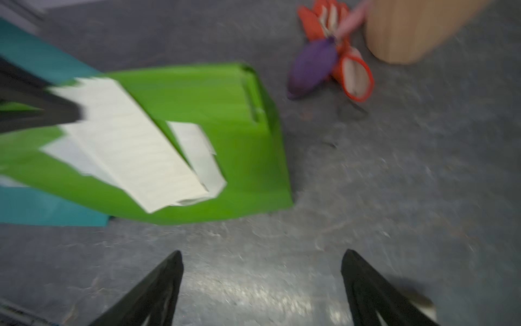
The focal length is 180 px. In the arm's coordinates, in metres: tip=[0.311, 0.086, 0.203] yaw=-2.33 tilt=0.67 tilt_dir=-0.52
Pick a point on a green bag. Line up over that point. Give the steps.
Green bag: at (218, 97)
Spot straight below the gripper: (285, 218)
Error right in the image ≈ -0.028 m
Error up in the image ≈ 0.086 m
Image right, in the arm's axes = (cos(yaw), sin(yaw)) = (cos(-2.33), sin(-2.33)) = (-0.688, -0.725)
Image up, in the arm's axes = (-sin(yaw), cos(yaw)) = (0.725, -0.688)
Move = error right × image right + error up × image up = -0.028 × (-0.688, -0.725) + 0.086 × (0.725, -0.688) = (0.082, -0.039) m
Target = tip + move = (0.311, 0.086) + (0.082, -0.039) = (0.393, 0.047) m
Distance to move = √(0.082² + (-0.039)²) = 0.091 m
Already lined up (within 0.02 m)? 0.091 ≥ 0.02, so no
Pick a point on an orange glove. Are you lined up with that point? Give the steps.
Orange glove: at (321, 19)
Spot straight below the gripper: (285, 218)
Error right in the image ≈ 0.067 m
Error up in the image ≈ 0.319 m
Image right, in the arm's axes = (cos(yaw), sin(yaw)) = (cos(-2.33), sin(-2.33)) = (-0.688, -0.725)
Image up, in the arm's axes = (-sin(yaw), cos(yaw)) = (0.725, -0.688)
Move = error right × image right + error up × image up = 0.067 × (-0.688, -0.725) + 0.319 × (0.725, -0.688) = (0.185, -0.268) m
Target = tip + move = (0.311, 0.086) + (0.185, -0.268) = (0.496, -0.182) m
Distance to move = √(0.185² + (-0.268)²) = 0.326 m
Lined up (within 0.02 m)? 0.326 ≥ 0.02, so no
